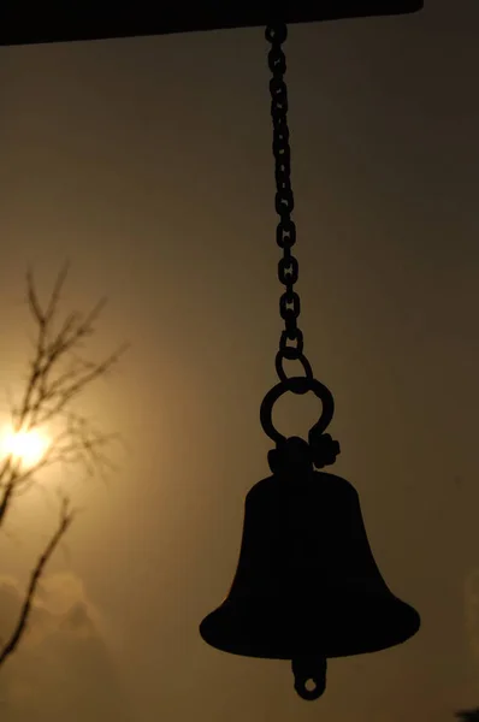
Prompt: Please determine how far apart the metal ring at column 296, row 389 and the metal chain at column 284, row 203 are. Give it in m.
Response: 0.21

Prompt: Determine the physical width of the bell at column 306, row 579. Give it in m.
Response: 0.21

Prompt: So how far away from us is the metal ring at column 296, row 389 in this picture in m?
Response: 1.34

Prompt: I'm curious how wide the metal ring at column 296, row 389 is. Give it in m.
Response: 0.06

